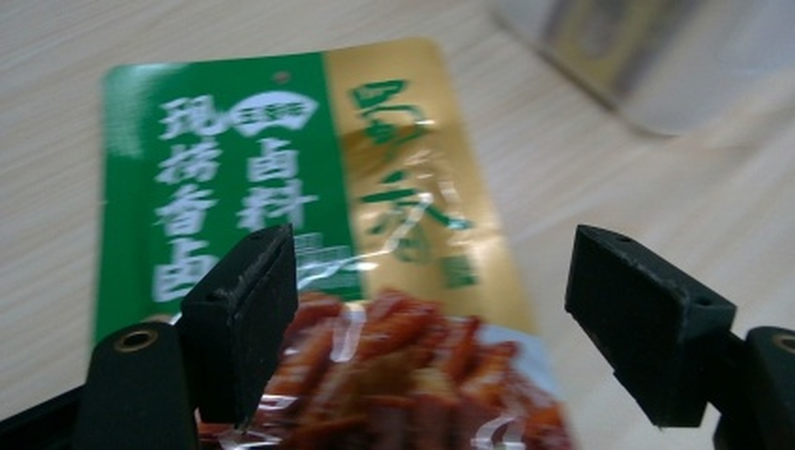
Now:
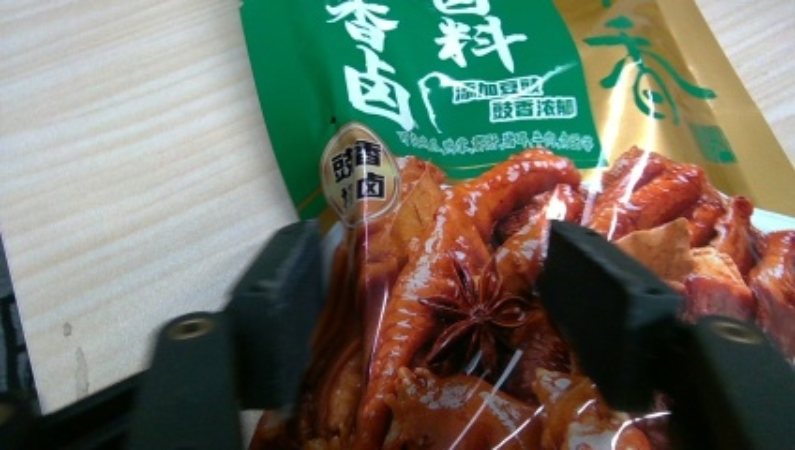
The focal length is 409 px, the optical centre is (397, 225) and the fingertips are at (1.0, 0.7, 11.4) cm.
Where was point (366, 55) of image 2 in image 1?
[177, 246]
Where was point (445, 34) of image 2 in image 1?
[244, 207]
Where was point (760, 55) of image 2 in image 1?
[521, 180]
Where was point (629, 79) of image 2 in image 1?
[393, 228]
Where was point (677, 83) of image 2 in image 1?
[438, 222]
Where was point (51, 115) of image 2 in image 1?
out of view
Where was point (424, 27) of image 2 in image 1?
[235, 199]
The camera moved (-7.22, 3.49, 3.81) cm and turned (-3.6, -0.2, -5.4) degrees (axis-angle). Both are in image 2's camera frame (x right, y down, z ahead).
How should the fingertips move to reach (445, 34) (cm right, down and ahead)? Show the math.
Match in image 1: (244, 207)
Lens distortion: small
Without the rotation = (244, 207) rotated by (3.6, 0.2, 5.4) degrees = (248, 167)
Shift in x = 248 - 445 = -197 px
Pixels from centre = 248 - 397 = -149 px
Depth = (focal length × move right - pixels from centre × move ahead) / shift = (409 × (-7.22) - (-149) × 3.81) / (-197) = (-2952.98 - (-567.69)) / (-197) = -2385.29 / (-197) = 12.1 cm
Right of the camera = (x - centre x) × depth / focal length = (445 - 397) × 12.1 / 409 = 1.4 cm
Down from the camera = (y - centre y) × depth / focal length = (34 - 225) × 12.1 / 409 = -5.7 cm
From the fingertips = (right, down, depth) - fingertips = (1.4, -5.7, 12.1) - (1.0, 0.7, 11.4) = (0.4, -6.4, 0.7) cm
If I closed now, would that point be between the fingertips? no
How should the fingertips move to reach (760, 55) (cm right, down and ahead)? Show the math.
Match in image 1: (521, 180)
Lens distortion: small
Without the rotation = (521, 180) rotated by (3.6, 0.2, 5.4) degrees = (529, 166)
Shift in x = 529 - 760 = -231 px
Pixels from centre = 529 - 397 = 132 px
Depth = (focal length × move right - pixels from centre × move ahead) / shift = (409 × (-7.22) - 132 × 3.81) / (-231) = (-2952.98 - 502.92) / (-231) = -3455.9 / (-231) = 15.0 cm
Right of the camera = (x - centre x) × depth / focal length = (760 - 397) × 15.0 / 409 = 13.3 cm
Down from the camera = (y - centre y) × depth / focal length = (55 - 225) × 15.0 / 409 = -6.2 cm
From the fingertips = (right, down, depth) - fingertips = (13.3, -6.2, 15.0) - (1.0, 0.7, 11.4) = (12.3, -6.9, 3.6) cm
If I closed now, would that point be between the fingertips? no
